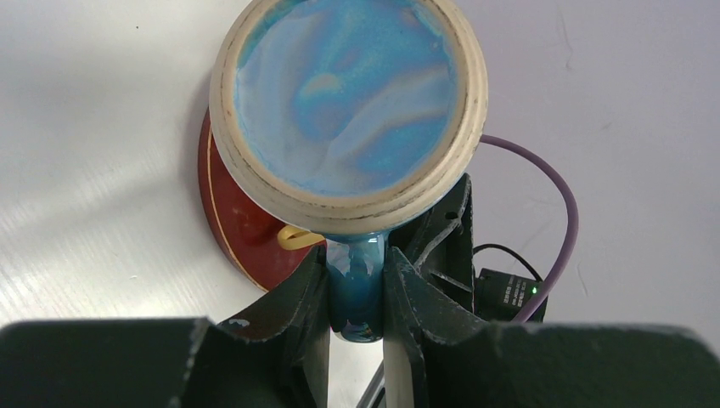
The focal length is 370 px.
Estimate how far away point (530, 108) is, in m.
0.528
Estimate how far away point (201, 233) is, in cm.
34.1
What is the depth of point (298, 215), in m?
0.104
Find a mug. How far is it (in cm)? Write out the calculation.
Location: (348, 82)
Endpoints: (228, 171), (464, 171)
Apparent size = 464 - 228 = 236 px
Actual size ~ 6.8 cm
Depth = focal length * actual size / apparent size = 370 * 6.8 / 236 = 10.7 cm
